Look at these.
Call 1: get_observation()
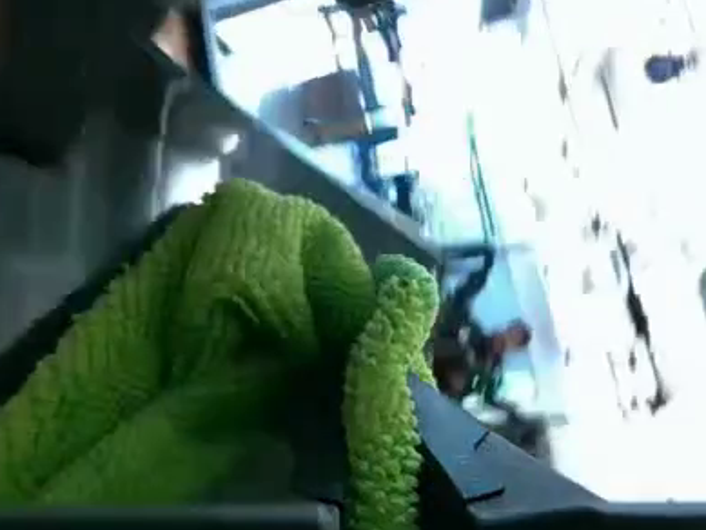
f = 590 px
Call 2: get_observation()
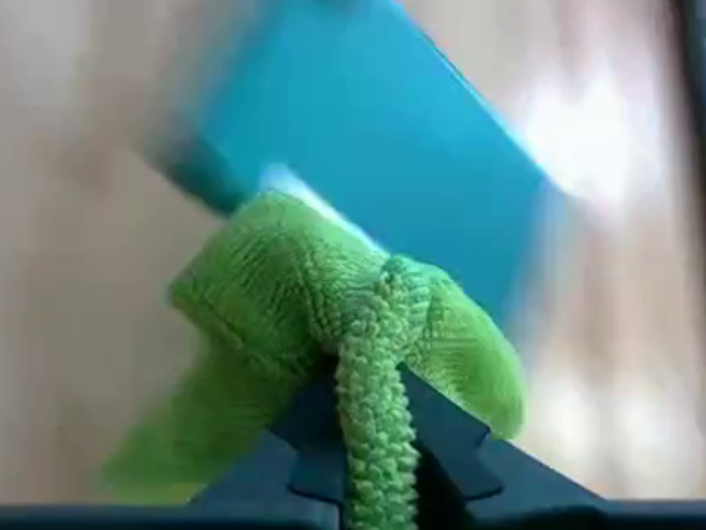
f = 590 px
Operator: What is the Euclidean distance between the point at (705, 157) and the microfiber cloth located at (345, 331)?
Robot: roughly 0.49 meters
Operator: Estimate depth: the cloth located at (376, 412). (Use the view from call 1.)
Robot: 0.08 meters or so.
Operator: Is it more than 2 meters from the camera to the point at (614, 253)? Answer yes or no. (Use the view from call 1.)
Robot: Yes
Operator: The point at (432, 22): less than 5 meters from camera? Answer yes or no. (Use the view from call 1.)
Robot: Yes
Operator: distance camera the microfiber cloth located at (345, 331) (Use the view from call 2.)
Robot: Roughly 0.09 meters from the viewpoint.
